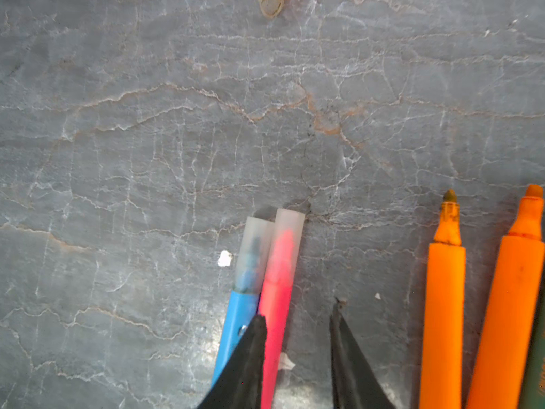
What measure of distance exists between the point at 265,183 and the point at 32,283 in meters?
0.159

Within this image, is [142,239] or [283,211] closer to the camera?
[283,211]

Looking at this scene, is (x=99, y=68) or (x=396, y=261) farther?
(x=99, y=68)

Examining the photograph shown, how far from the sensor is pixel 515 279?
0.093m

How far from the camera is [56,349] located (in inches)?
6.06

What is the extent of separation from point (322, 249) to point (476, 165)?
0.091 m

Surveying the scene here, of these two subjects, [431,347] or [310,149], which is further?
[310,149]

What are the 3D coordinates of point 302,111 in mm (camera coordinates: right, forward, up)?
(19, 137, 53)

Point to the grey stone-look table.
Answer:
(137, 141)

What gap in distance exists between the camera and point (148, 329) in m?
0.142

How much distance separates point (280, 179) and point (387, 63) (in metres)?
0.090

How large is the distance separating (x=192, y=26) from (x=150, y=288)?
163 mm

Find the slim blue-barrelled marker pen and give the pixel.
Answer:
(238, 319)

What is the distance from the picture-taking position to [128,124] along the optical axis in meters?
0.164

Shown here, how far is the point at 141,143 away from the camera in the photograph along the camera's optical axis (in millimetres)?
160

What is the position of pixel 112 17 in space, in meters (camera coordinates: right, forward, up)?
(-0.117, 0.179, 0.130)

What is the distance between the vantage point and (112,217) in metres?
0.157

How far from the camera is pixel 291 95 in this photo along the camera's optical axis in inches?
5.51

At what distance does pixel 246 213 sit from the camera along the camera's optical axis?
0.137 metres

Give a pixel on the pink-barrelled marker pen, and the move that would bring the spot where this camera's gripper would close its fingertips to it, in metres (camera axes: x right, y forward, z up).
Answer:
(277,301), offset (-0.006, 0.020, 0.003)
